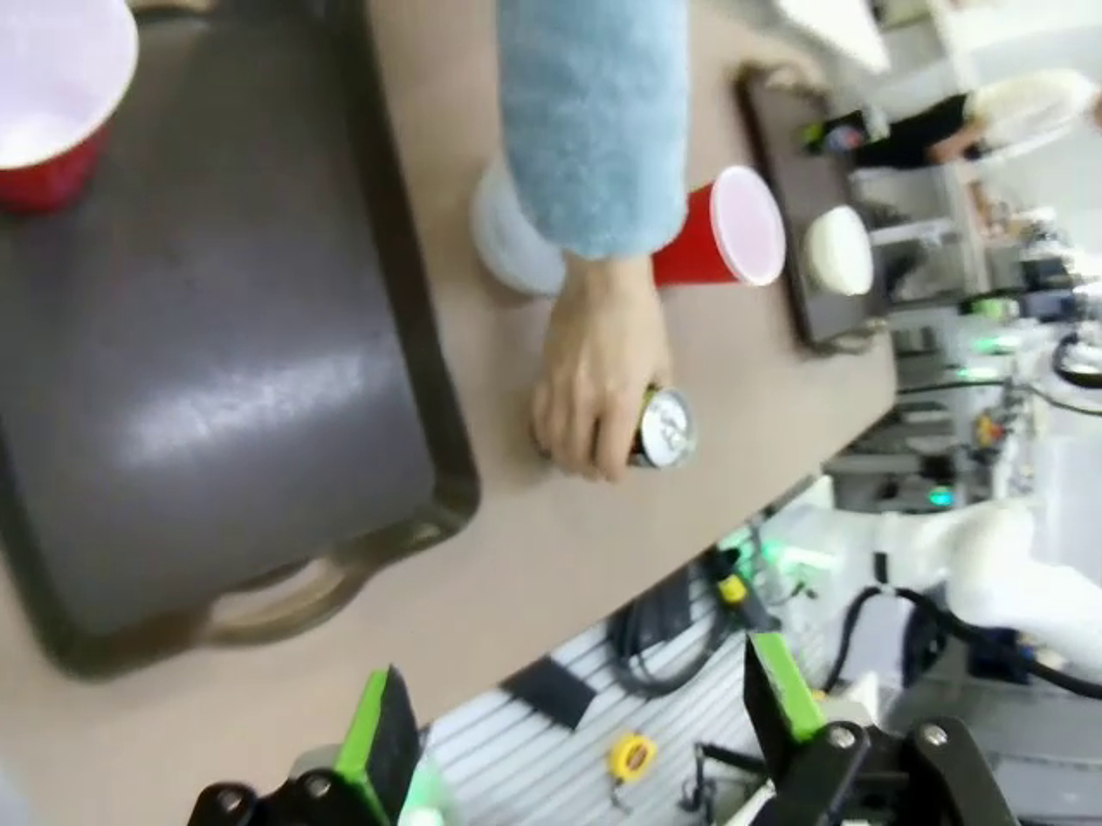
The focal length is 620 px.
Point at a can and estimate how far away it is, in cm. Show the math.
Location: (663, 443)
Edges: (658, 469), (677, 391)
Apparent size = √((677 - 658)² + (469 - 391)²) = 80 px
Actual size ≈ 5.3 cm
Distance = focal length × actual size / apparent size = 620 × 5.3 / 80 = 41.1 cm
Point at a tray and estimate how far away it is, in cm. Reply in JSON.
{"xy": [231, 408], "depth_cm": 33.3}
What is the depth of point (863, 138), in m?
0.708
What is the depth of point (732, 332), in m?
0.660
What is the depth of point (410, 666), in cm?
41.9
